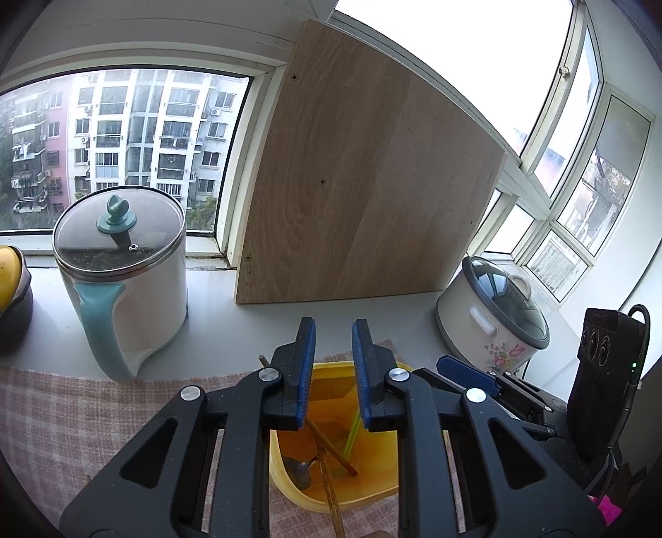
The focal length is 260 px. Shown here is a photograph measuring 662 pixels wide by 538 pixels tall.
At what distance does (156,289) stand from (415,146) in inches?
15.92

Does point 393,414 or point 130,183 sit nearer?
point 393,414

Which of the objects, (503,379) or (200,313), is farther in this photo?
(200,313)

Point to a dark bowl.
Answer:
[15, 315]

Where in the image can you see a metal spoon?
(302,468)

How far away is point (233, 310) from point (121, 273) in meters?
0.22

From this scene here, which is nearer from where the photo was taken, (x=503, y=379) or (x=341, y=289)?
(x=503, y=379)

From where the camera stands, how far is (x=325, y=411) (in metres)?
0.26

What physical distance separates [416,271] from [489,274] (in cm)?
17.5

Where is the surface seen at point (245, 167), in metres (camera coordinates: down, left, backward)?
(-0.137, 0.127, -0.341)

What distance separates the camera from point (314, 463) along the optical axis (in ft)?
0.71

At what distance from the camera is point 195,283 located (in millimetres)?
373

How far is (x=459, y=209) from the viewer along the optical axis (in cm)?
50.5

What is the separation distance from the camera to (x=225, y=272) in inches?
16.56

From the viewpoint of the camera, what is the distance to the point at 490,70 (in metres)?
0.43

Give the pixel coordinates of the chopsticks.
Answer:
(335, 451)

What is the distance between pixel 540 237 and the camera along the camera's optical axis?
47.56 inches

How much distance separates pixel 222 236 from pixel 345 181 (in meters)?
0.23

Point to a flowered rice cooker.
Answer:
(497, 327)

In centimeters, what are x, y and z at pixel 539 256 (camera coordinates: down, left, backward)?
(-2.8, -135.2, -125.3)

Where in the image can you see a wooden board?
(364, 186)

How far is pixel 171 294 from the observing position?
23.8 cm
